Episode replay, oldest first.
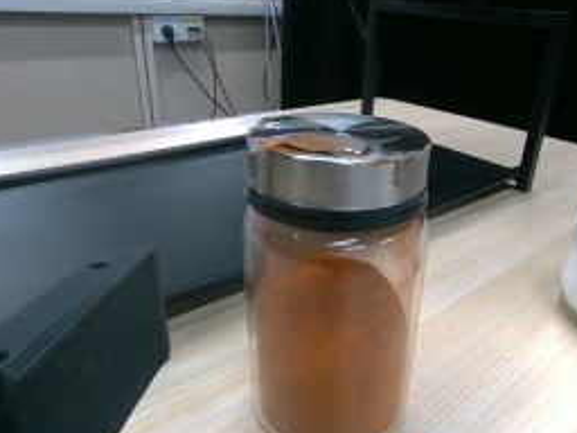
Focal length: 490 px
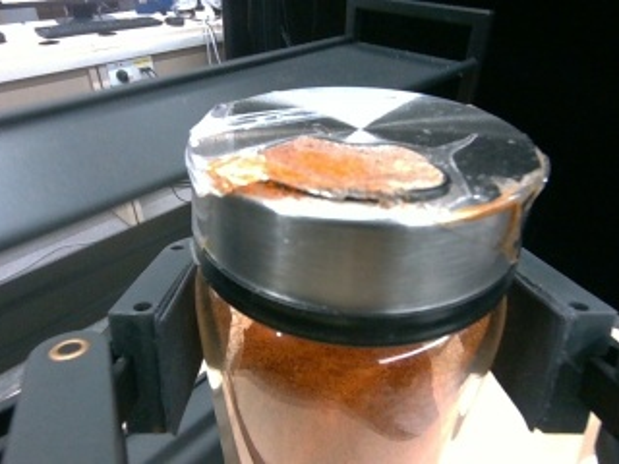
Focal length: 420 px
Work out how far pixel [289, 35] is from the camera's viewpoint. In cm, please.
127.1 cm
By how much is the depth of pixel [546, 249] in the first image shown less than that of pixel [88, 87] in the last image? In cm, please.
114.1 cm
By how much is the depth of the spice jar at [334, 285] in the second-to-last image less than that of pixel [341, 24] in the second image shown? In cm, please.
104.1 cm
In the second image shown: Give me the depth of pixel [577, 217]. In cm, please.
97.1 cm
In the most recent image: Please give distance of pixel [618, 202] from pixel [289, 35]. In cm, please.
96.9 cm
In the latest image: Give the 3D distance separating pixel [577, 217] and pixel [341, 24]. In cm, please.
78.5 cm
